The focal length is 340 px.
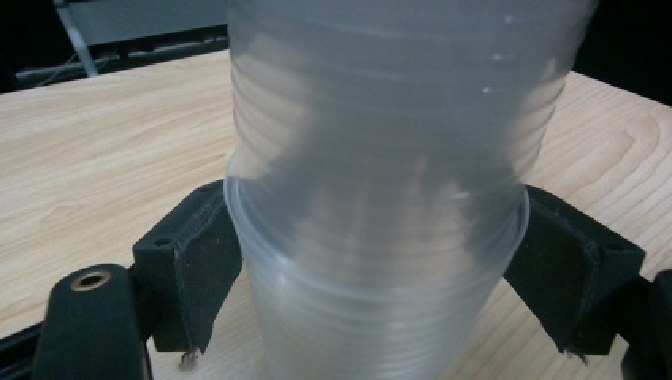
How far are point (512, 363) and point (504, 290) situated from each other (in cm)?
3.7

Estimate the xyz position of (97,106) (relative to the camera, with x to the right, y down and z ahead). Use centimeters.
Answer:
(-20.6, -7.2, 29.5)

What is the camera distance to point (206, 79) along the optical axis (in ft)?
1.120

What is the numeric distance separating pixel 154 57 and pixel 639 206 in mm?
2036

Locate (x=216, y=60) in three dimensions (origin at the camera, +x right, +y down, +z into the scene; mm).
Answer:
(-129, -141, 374)

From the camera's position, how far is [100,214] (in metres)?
0.203

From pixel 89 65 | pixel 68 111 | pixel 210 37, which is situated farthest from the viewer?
pixel 210 37

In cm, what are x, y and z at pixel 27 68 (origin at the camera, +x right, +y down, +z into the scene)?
(-139.2, -54.9, 154.7)

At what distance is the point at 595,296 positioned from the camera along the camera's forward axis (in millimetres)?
66

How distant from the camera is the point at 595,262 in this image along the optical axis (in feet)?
0.212

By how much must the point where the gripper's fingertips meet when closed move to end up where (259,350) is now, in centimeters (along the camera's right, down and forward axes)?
(-4.3, 6.3, 3.6)

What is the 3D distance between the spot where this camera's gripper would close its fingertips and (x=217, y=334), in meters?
0.094

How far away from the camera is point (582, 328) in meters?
0.069

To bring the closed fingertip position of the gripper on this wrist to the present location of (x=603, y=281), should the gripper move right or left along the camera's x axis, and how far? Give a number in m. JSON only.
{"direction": "right", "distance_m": 0.041}

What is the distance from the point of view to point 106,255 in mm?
181

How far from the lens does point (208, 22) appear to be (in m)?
1.524

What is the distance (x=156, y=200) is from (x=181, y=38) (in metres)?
1.978

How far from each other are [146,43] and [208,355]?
207.7cm

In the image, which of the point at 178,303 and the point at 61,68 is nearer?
the point at 178,303

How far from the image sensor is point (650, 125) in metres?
0.305

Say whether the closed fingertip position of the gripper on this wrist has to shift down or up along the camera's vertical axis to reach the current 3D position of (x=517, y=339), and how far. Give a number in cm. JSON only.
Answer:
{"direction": "down", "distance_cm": 6.2}

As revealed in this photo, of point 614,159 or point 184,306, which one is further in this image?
point 614,159

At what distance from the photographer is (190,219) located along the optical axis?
3.04 inches

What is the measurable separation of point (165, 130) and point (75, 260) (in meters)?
0.126

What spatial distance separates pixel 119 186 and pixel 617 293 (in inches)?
9.87

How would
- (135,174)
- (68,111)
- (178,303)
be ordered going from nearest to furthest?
(178,303) → (135,174) → (68,111)

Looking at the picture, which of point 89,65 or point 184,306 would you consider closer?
point 184,306
